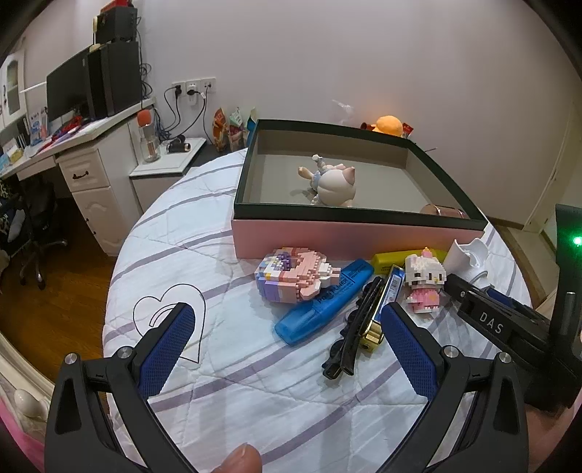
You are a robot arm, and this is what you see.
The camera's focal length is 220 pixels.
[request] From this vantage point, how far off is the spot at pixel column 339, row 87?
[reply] 36.5 inches
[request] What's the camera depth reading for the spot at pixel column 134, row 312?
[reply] 5.8 inches
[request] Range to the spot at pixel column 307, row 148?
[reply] 14.1 inches
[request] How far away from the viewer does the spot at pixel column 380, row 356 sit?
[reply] 5.6 inches
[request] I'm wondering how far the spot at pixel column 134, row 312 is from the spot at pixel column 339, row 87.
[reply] 47.8 inches
